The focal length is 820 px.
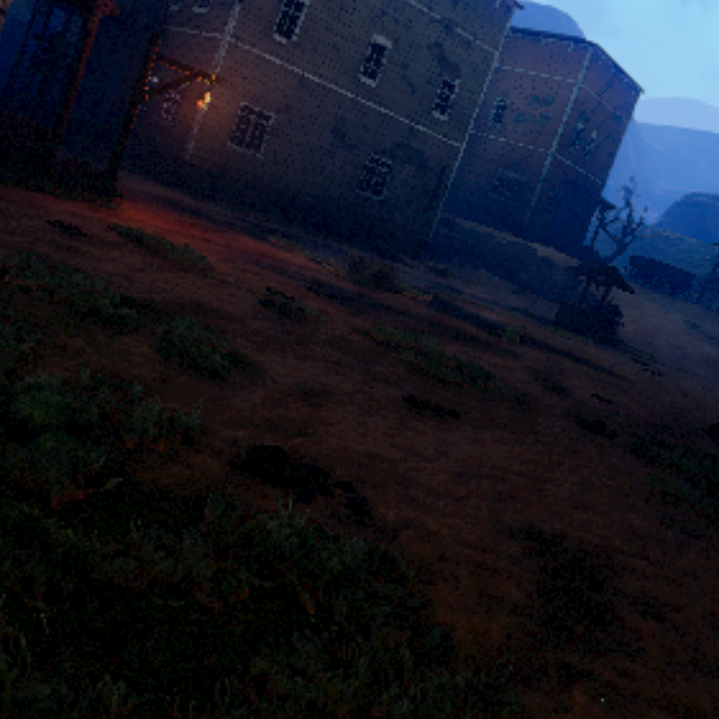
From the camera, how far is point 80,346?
20.9 feet

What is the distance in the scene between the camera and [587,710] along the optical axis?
385cm

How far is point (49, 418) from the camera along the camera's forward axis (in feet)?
14.3

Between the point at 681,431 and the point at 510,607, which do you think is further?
the point at 681,431

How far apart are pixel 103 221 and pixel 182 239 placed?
67.3 inches

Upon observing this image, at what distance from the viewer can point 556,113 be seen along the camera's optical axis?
4347 cm

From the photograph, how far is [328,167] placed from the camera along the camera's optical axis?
1136 inches

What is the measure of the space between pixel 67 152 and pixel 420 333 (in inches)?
611

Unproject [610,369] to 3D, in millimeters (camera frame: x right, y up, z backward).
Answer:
(5482, -63, -18535)

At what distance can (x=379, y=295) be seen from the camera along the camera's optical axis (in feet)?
55.5

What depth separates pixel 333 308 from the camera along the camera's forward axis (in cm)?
1308

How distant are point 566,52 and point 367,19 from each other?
19908 millimetres

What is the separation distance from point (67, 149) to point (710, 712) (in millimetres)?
24718

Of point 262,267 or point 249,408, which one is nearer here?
point 249,408

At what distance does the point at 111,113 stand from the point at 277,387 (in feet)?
83.0

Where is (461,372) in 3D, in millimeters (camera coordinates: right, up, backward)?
(1392, -81, -11607)

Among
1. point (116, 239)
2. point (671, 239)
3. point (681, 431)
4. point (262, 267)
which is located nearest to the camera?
point (116, 239)

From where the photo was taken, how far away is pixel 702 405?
18121 mm

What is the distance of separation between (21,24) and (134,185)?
2817 centimetres

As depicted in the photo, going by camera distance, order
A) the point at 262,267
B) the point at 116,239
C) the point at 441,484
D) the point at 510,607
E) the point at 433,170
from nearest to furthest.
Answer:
the point at 510,607, the point at 441,484, the point at 116,239, the point at 262,267, the point at 433,170

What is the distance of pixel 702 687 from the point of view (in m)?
4.54

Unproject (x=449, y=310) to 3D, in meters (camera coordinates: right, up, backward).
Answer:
(1.94, 1.22, -18.32)

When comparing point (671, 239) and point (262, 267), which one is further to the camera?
point (671, 239)
